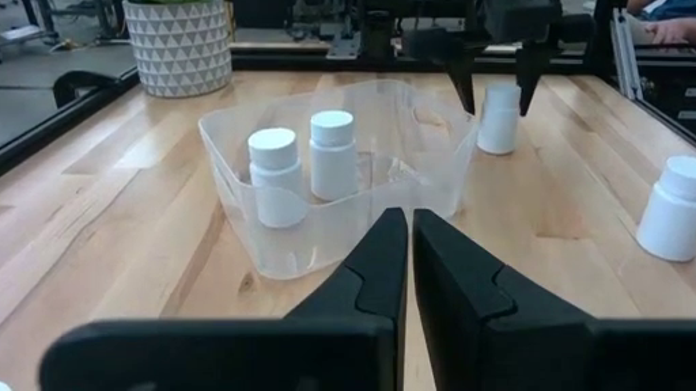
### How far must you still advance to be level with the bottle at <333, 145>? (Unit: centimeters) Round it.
25

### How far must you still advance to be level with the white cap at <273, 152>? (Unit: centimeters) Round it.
20

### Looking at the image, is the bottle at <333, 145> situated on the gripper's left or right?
left

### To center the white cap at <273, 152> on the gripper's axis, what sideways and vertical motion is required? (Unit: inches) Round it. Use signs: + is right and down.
(-3, 2)

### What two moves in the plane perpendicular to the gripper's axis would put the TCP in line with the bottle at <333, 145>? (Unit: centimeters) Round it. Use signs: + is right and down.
(-4, 6)

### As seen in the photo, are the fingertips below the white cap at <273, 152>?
yes

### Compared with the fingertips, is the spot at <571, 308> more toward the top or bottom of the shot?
bottom

